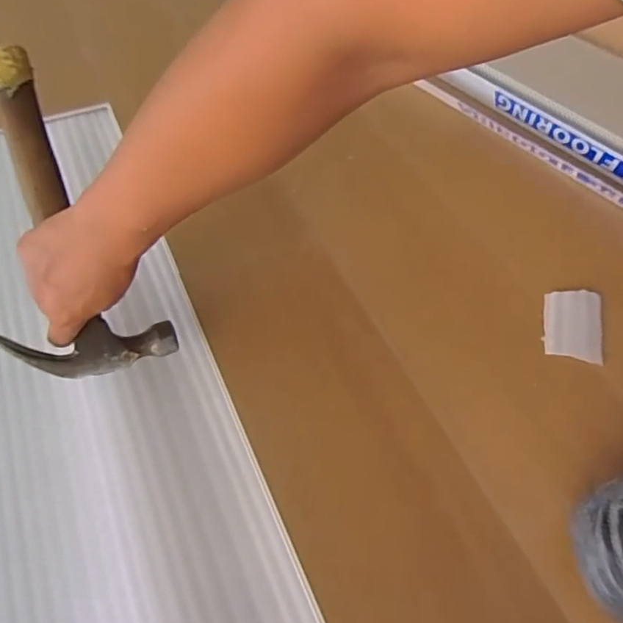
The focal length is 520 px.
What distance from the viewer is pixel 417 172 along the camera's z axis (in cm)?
69.1

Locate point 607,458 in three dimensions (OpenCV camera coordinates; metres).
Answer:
(0.331, 0.165, 0.575)

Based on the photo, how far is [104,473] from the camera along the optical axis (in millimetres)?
470

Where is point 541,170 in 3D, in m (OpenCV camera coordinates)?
(0.301, -0.183, 0.693)

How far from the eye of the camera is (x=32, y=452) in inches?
18.92

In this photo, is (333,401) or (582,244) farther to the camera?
(582,244)

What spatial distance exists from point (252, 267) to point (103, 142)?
395 mm

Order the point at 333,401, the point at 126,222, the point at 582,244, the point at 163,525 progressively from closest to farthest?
the point at 126,222, the point at 163,525, the point at 333,401, the point at 582,244

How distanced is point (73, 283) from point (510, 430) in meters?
0.495

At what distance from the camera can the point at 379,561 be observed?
0.437 meters

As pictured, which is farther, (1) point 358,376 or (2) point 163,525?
(1) point 358,376

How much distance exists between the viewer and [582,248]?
2.198 feet

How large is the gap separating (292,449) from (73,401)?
21.7cm

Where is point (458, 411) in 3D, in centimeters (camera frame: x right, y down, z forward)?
(17.9, 12.2, 63.1)

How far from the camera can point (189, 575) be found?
1.387 feet

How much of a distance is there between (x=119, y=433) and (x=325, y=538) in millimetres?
217

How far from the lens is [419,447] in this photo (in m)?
0.508

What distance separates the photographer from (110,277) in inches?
16.36

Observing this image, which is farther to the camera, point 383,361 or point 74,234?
point 383,361

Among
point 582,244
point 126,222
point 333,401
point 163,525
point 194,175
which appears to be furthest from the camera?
point 582,244

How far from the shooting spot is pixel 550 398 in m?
0.624

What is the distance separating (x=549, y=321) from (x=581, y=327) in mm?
33

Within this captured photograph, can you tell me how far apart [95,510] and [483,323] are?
0.495m
